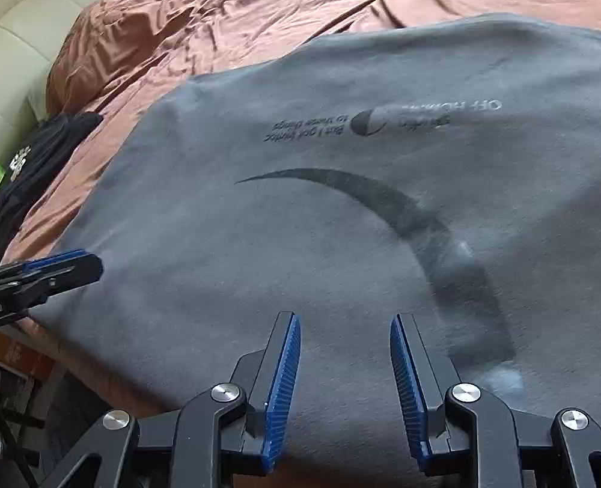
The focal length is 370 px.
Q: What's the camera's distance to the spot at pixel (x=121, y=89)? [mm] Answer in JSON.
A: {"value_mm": 746}
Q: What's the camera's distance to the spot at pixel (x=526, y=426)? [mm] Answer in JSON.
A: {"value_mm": 71}
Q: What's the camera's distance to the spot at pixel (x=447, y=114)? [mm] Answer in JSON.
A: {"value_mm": 192}
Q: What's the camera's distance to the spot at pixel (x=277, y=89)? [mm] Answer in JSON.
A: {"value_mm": 279}
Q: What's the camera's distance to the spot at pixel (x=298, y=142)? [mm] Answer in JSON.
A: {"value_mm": 240}
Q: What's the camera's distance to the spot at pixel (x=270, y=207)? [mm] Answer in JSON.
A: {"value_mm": 220}
